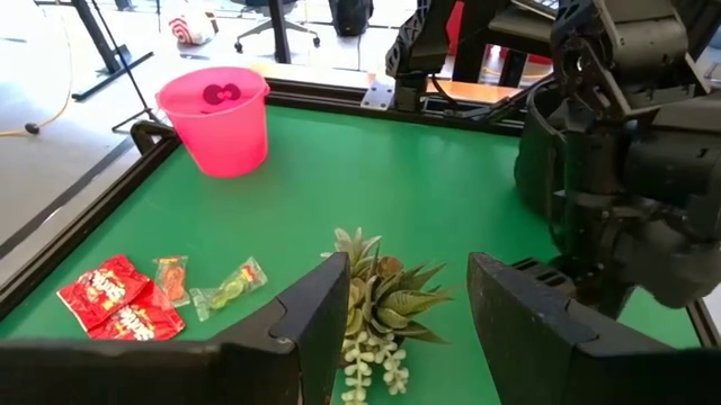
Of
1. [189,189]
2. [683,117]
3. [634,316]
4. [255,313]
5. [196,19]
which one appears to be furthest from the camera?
[196,19]

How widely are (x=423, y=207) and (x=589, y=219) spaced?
0.235 metres

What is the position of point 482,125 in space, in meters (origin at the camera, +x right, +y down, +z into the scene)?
(0.204, -0.138, 0.624)

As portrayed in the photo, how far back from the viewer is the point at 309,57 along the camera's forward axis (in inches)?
106.90

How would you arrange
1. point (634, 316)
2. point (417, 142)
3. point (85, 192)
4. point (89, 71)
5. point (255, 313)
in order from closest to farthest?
point (255, 313), point (634, 316), point (417, 142), point (85, 192), point (89, 71)

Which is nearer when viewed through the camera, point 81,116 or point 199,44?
point 81,116

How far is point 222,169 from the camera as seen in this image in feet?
1.756

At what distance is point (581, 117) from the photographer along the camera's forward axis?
0.914ft

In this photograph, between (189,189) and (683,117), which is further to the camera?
(189,189)

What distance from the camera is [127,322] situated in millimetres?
378

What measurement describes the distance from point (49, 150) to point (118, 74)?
0.843 metres

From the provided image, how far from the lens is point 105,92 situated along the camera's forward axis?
2.429m

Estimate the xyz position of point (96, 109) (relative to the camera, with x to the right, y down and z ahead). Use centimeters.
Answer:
(-169.6, -61.1, 228.5)

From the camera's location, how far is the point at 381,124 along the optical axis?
0.647 m

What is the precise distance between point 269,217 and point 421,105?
341 millimetres

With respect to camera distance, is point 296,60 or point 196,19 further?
point 196,19

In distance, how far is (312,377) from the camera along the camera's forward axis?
70 mm

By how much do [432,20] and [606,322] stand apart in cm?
54.2

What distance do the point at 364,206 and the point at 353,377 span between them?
246mm

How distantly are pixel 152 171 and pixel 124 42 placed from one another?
10.440ft

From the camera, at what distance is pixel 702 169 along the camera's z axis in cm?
20.4

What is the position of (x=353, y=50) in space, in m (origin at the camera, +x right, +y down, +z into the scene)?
(-0.083, -1.208, 2.812)

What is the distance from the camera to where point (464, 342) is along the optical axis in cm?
36.7
